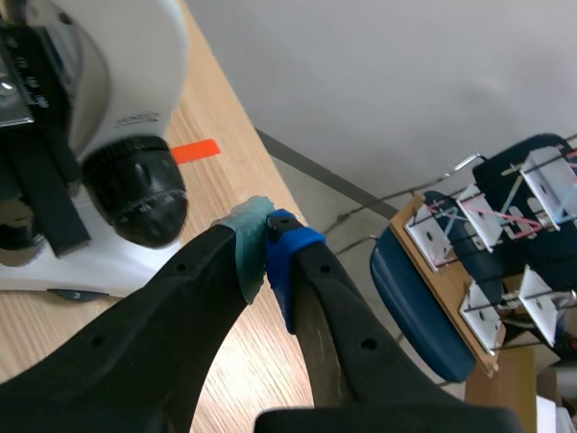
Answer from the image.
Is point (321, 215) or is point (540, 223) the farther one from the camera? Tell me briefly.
Farther: point (321, 215)

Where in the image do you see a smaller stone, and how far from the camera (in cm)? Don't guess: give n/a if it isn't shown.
n/a

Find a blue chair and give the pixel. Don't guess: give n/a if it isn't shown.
(419, 295)

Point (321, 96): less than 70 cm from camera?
No

